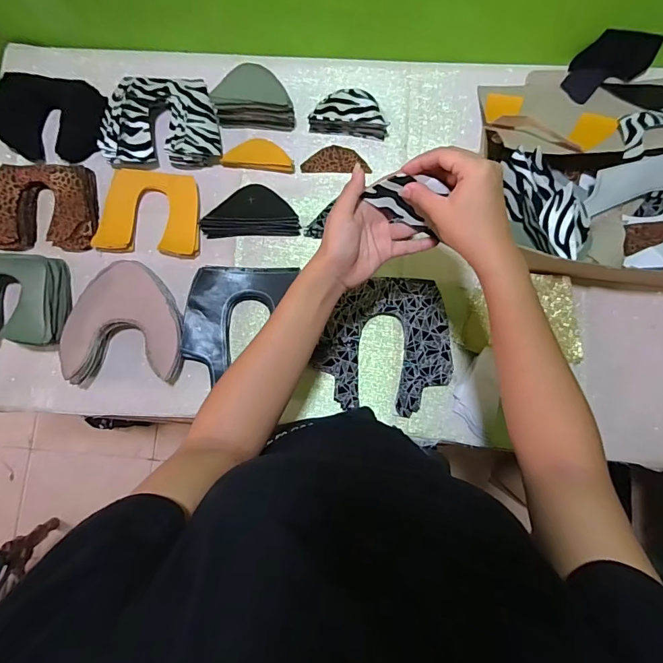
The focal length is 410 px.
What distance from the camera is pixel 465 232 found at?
355 mm

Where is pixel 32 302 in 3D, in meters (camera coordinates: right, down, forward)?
(-0.424, -0.041, 0.586)

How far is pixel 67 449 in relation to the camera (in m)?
1.391

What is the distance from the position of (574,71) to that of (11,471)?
1841mm

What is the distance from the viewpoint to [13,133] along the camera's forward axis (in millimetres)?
671

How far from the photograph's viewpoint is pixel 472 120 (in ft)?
2.181

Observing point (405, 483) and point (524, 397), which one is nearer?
point (524, 397)

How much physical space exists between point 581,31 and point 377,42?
296 millimetres

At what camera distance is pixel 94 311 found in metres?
0.592

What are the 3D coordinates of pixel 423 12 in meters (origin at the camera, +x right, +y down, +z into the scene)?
(0.131, -0.455, 0.590)

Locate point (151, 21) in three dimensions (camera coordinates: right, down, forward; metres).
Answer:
(-0.285, -0.490, 0.654)

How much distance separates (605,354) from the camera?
60.4cm

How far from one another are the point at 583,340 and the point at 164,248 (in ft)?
2.115

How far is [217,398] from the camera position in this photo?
0.392 meters

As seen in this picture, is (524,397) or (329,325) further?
(329,325)

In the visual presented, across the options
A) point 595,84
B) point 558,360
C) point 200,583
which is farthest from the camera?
point 595,84

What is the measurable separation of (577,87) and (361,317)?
1.624ft

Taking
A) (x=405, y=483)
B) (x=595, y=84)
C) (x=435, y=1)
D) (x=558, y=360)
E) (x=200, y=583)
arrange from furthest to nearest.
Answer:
(x=595, y=84)
(x=435, y=1)
(x=405, y=483)
(x=558, y=360)
(x=200, y=583)

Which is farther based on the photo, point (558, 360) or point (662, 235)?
point (662, 235)

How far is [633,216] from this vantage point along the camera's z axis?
1.953 feet

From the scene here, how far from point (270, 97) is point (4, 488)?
153.7 cm

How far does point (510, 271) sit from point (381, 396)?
0.302 metres

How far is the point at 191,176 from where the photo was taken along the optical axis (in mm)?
649
